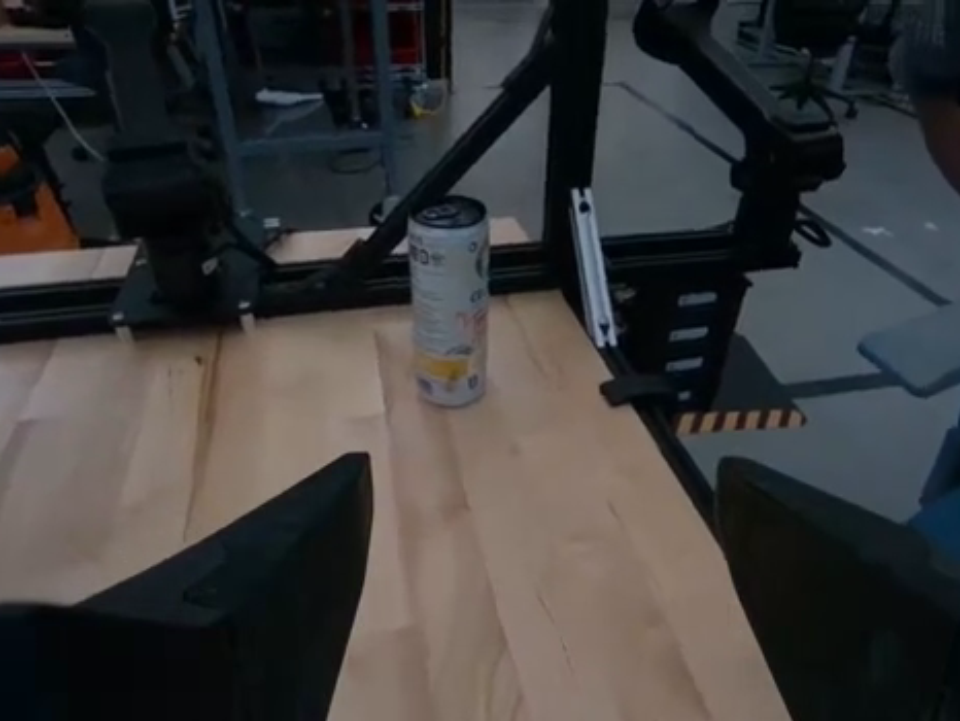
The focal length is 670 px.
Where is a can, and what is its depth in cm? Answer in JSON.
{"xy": [448, 225], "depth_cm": 45.2}
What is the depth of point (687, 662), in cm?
36.8
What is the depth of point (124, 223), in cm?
53.8
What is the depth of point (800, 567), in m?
0.084
